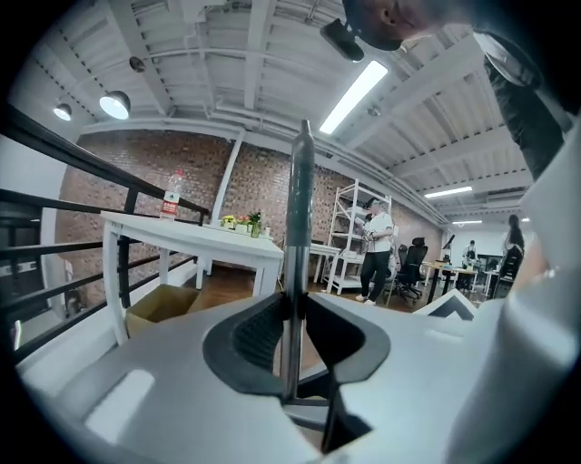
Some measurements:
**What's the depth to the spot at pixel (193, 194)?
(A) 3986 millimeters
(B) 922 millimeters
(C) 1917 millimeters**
(C)

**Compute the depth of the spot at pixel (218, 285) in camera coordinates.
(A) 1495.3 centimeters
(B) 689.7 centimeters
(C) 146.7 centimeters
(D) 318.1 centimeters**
(C)

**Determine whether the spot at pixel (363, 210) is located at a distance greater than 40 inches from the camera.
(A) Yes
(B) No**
(A)

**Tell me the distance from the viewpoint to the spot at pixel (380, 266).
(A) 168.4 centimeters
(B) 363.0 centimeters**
(A)

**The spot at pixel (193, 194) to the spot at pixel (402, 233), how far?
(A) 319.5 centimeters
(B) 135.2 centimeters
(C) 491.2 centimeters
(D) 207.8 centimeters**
(C)

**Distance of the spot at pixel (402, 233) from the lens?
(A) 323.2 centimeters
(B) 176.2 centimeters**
(A)

